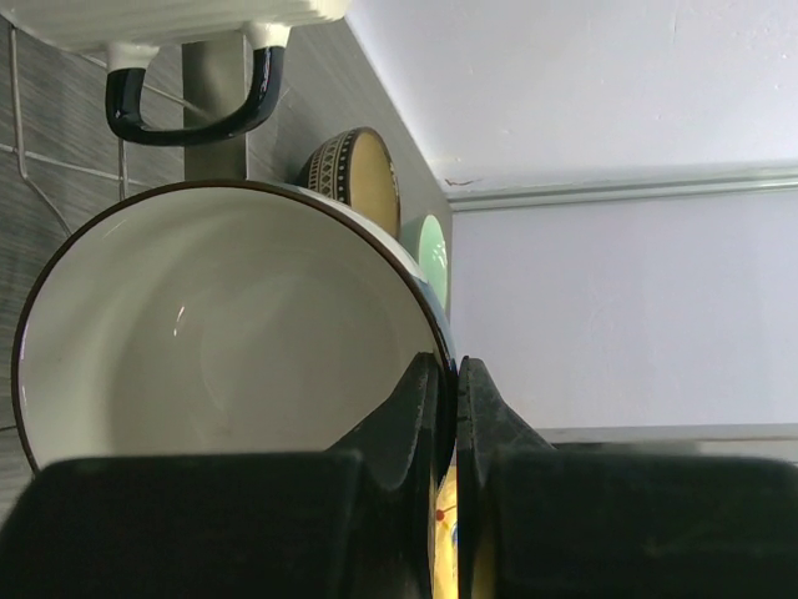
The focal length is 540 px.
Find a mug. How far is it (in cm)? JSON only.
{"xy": [231, 317], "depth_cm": 17.5}
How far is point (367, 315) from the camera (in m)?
0.168
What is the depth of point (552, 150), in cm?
81.1
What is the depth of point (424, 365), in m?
0.131
